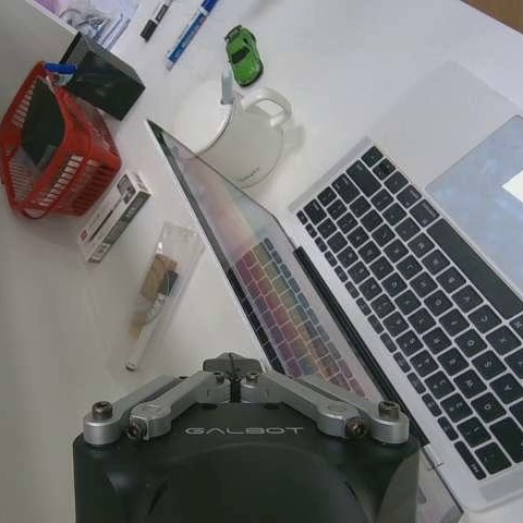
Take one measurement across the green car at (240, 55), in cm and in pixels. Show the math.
Physical span ≈ 3.8 cm
Edges: (229, 59), (258, 51)
Span in pixels = sqrt((258 - 229)^2 + (59 - 51)^2) = 30 px
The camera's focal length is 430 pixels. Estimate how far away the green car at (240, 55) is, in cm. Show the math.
Distance from the camera = focal length * physical span / span in pixels = 430 * 3.8 / 30 = 54.5 cm
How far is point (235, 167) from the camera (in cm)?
46.8
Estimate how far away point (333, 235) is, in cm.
41.4
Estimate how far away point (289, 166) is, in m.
0.478
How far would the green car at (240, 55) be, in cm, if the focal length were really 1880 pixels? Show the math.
Distance from the camera = focal length * physical span / span in pixels = 1880 * 3.8 / 30 = 238.1 cm
